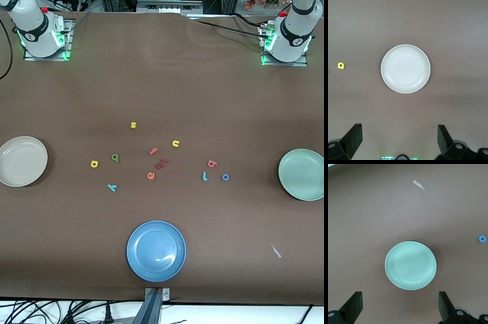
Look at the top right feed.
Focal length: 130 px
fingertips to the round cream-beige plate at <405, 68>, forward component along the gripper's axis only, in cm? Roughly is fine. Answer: Looks like 38cm.
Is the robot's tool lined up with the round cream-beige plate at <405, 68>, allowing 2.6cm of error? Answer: nope
